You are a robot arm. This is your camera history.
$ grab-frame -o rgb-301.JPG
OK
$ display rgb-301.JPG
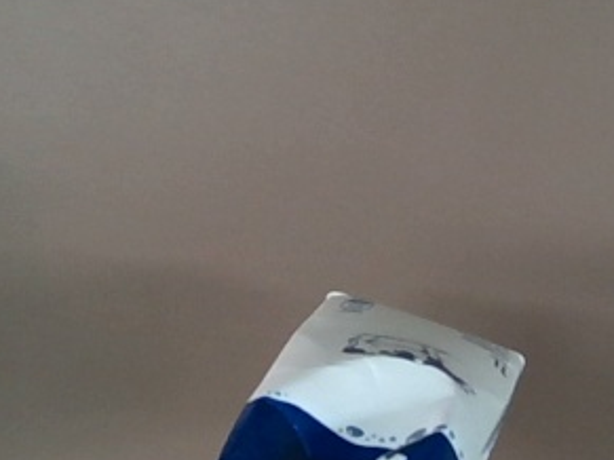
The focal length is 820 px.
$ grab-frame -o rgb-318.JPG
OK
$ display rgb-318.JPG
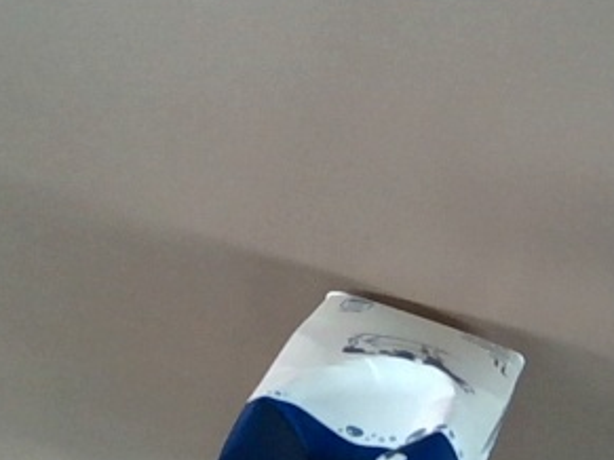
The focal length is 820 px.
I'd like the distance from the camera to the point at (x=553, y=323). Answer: 30.1 cm
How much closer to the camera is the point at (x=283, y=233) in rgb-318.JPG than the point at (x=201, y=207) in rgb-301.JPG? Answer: 14.7 cm
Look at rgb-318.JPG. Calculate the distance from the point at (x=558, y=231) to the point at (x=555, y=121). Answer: 4.0 cm
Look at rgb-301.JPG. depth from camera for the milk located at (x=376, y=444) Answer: 16.9 cm
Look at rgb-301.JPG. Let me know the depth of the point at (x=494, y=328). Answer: 45.3 cm
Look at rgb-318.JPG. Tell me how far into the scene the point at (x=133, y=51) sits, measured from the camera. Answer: 30.7 cm
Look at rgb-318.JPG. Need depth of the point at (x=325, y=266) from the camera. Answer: 31.3 cm
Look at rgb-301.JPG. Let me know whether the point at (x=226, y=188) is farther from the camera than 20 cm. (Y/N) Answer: Y
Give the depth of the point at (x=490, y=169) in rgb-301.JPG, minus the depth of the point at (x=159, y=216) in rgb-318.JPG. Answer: 11.7 cm
